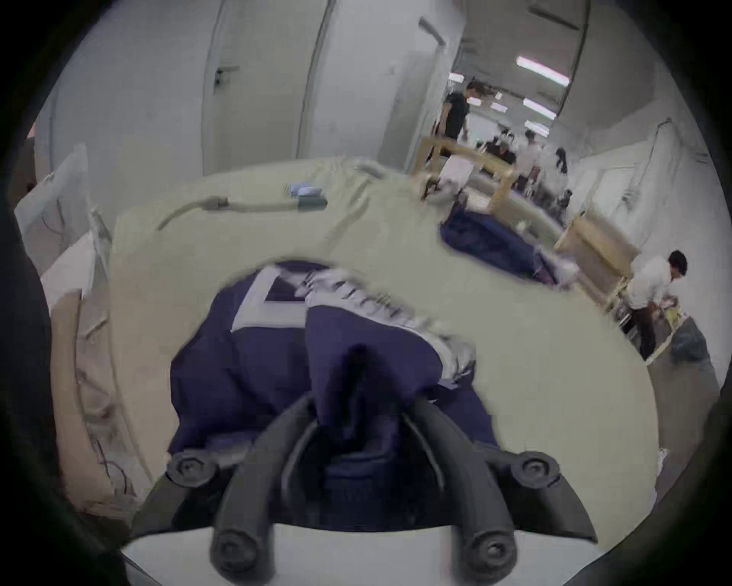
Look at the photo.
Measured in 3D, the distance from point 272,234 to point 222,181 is 35.3 cm.
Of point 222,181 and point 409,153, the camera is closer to point 222,181.
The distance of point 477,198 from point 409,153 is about 225.4 cm.
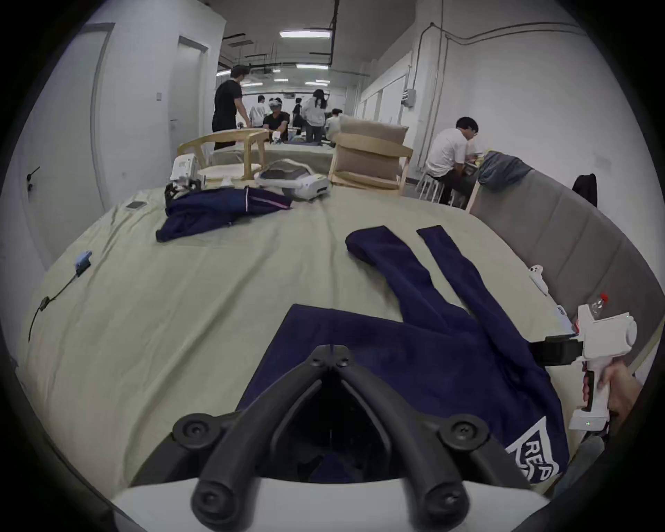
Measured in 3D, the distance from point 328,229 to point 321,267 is 15.6 cm.
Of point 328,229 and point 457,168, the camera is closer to point 328,229.
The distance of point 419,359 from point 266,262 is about 31.1 cm.
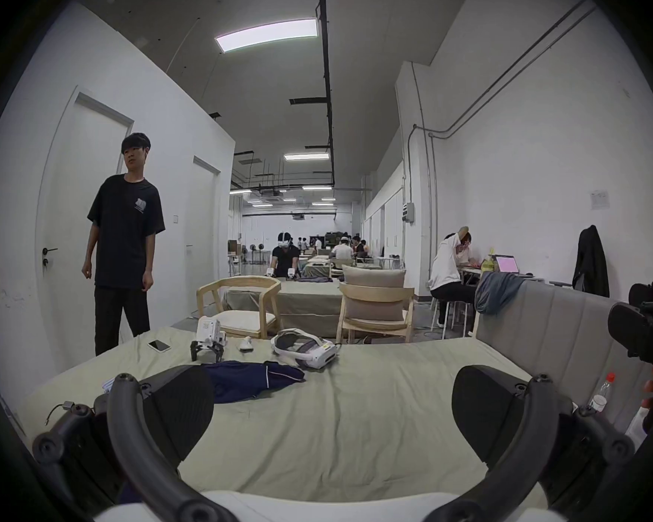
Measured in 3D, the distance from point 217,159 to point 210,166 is 28.9 cm.
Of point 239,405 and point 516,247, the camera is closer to point 239,405.
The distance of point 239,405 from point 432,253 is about 371.3 cm.
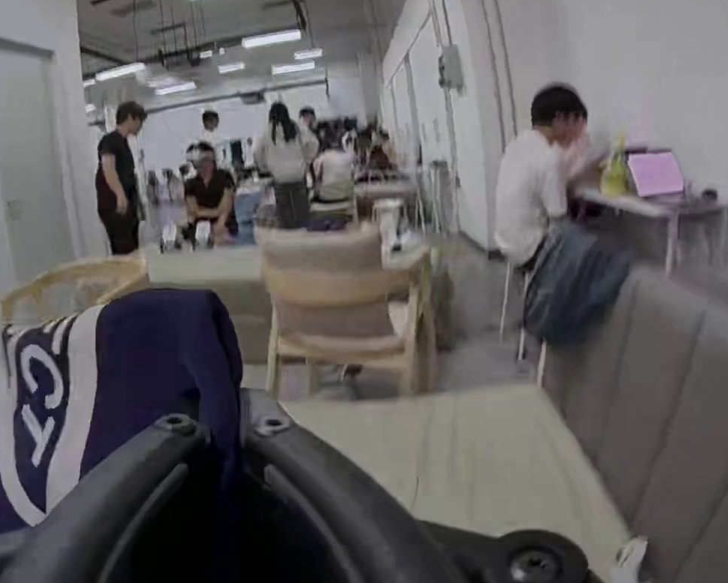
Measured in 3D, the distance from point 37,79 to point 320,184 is 308.3 cm.
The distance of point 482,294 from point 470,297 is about 10.0 cm.
